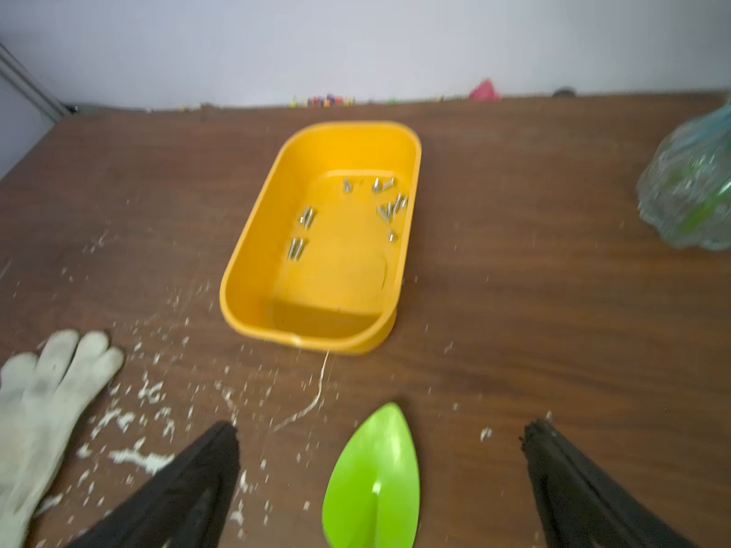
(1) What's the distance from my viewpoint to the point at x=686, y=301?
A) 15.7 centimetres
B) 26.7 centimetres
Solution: B
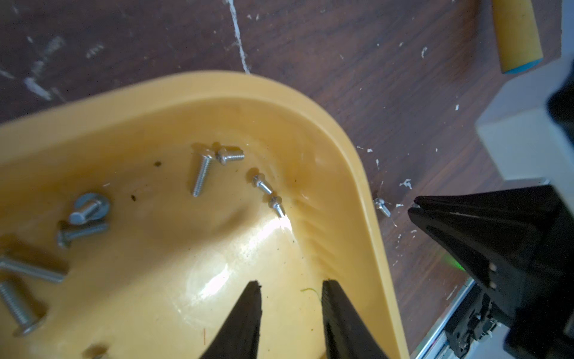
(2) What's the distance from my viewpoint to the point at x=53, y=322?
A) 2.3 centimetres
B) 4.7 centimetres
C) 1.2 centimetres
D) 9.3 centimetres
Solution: D
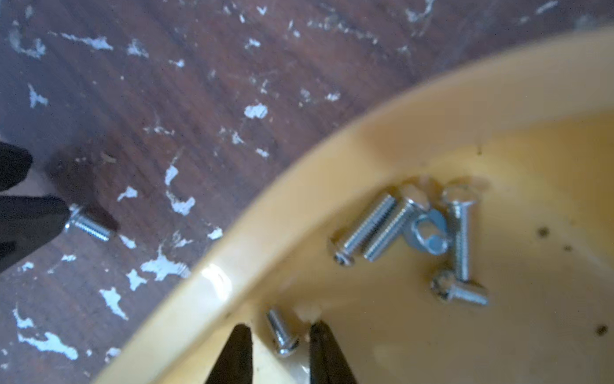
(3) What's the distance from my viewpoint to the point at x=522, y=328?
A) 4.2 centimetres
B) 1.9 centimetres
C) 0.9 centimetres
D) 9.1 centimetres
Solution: D
